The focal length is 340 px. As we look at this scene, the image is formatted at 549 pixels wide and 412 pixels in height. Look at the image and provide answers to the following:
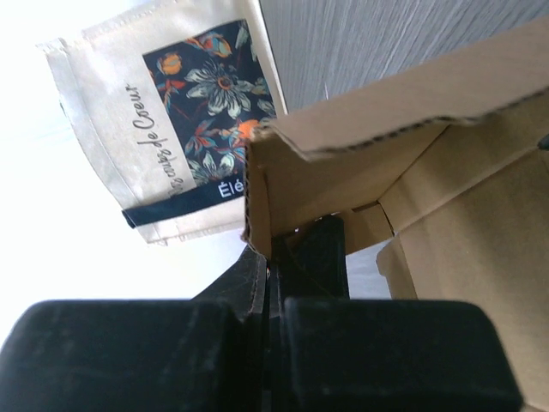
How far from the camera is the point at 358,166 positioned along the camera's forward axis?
0.13 m

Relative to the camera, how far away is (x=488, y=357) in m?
0.03

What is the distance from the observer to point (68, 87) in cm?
37.3

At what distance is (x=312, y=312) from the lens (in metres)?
0.03

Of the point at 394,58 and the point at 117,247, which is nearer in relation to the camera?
the point at 394,58

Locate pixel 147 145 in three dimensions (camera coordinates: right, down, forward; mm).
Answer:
(-152, -71, 396)

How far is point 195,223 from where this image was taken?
0.50m

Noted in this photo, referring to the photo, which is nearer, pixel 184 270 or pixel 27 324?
pixel 27 324

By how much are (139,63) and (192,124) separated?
0.09 metres

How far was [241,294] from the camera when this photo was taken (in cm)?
8.4

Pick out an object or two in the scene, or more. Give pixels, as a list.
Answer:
- box (360, 171)

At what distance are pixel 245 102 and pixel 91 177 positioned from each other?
51.3cm

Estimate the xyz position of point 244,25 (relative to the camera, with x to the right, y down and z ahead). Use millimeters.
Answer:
(-37, -218, 404)

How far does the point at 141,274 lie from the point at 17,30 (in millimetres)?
475

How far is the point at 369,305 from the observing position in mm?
35

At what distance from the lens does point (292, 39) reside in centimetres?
31.5

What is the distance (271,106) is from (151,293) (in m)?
0.49

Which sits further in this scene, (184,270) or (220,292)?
(184,270)
